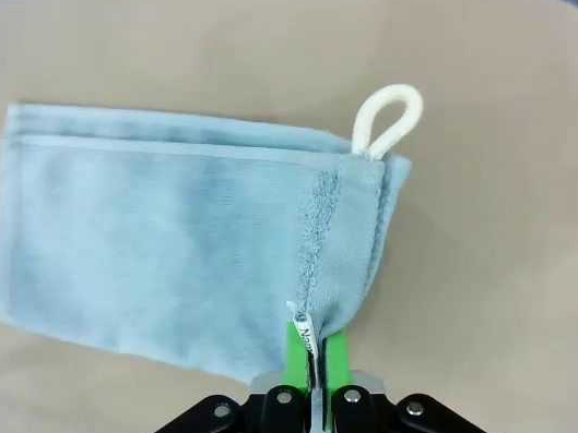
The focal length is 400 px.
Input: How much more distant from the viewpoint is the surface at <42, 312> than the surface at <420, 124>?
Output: 4 centimetres
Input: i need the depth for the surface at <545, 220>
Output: 25 centimetres
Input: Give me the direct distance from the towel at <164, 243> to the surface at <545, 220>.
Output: 27 centimetres
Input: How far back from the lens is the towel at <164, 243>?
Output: 26 centimetres
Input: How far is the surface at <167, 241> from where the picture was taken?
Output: 26 centimetres
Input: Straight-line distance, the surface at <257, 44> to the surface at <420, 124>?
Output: 12 centimetres
